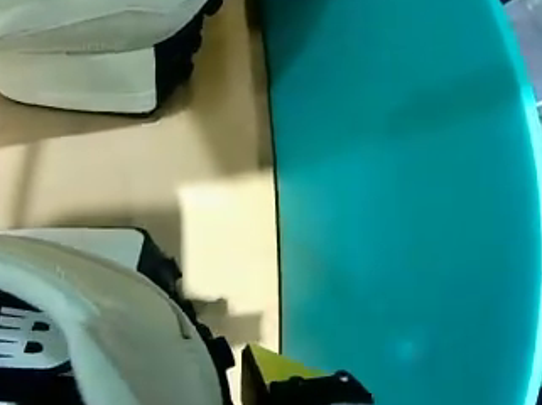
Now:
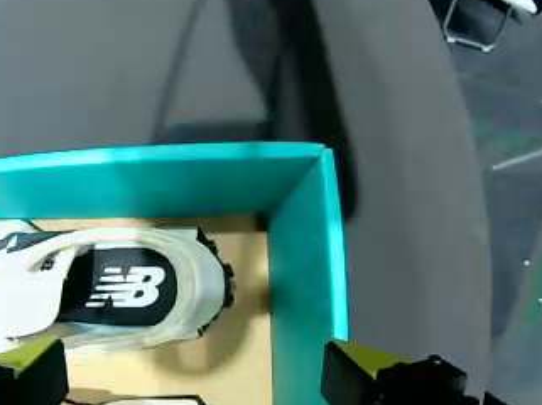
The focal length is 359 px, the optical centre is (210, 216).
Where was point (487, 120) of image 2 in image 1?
hidden
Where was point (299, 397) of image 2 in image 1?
[370, 163]
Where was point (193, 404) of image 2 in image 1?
[135, 237]
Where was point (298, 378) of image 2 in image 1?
[358, 131]
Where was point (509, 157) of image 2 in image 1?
hidden
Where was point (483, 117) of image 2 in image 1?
hidden
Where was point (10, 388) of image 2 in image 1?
on the gripper
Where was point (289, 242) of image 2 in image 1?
out of view
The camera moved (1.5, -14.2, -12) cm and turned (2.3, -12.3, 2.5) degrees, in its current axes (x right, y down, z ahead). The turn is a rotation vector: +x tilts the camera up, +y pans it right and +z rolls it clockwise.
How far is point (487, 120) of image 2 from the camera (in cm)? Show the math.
Match in image 1: hidden, so can't triangulate
Estimated depth ≈ 125.8 cm
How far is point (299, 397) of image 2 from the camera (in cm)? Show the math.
Match in image 1: (370, 163)
Lens distortion: too large to triangulate
Estimated depth ≈ 21.9 cm
